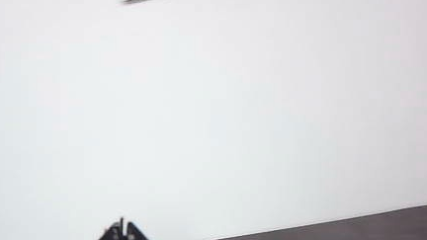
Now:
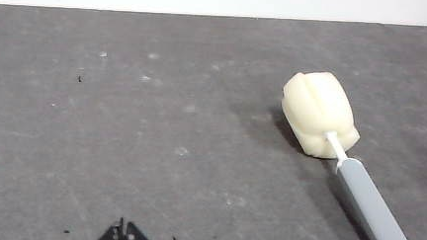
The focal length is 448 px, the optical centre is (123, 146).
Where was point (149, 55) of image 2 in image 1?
out of view
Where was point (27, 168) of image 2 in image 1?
out of view
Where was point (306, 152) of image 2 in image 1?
out of view
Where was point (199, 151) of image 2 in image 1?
out of view
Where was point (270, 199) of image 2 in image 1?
out of view
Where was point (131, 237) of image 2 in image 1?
on the gripper
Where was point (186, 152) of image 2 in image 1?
out of view
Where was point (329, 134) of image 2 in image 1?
out of view
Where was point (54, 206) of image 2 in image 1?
out of view
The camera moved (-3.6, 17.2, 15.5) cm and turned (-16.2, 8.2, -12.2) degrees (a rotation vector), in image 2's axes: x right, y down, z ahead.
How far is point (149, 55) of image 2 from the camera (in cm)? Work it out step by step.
Match in image 1: out of view, so can't triangulate
Depth ~ 57.4 cm
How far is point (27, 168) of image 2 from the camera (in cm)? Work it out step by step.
Match in image 1: out of view, so can't triangulate
Depth ~ 35.3 cm
